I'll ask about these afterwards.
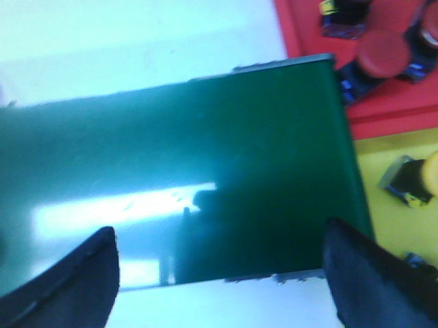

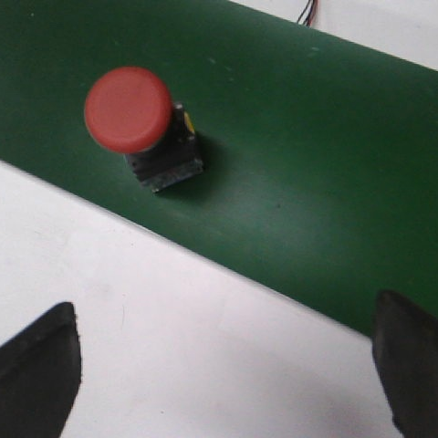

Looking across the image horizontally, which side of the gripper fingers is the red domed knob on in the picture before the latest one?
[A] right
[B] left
A

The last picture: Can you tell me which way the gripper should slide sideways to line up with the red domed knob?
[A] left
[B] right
A

